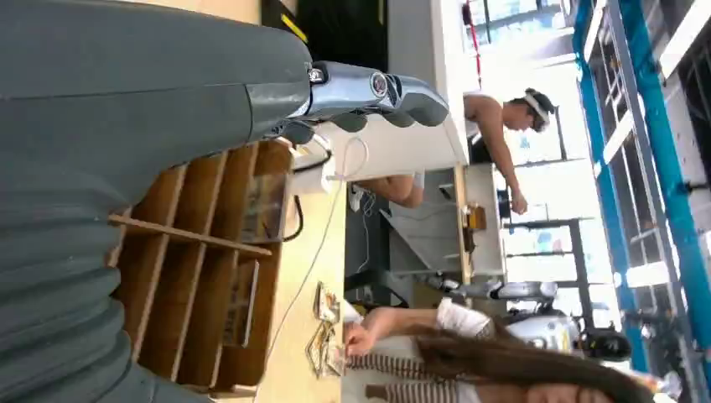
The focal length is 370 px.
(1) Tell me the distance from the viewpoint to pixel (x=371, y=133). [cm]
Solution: Roughly 62.3 centimeters.
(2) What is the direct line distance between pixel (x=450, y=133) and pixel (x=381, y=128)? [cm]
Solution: About 11.5 centimeters apart.
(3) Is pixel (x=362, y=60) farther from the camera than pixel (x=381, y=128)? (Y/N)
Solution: Y.
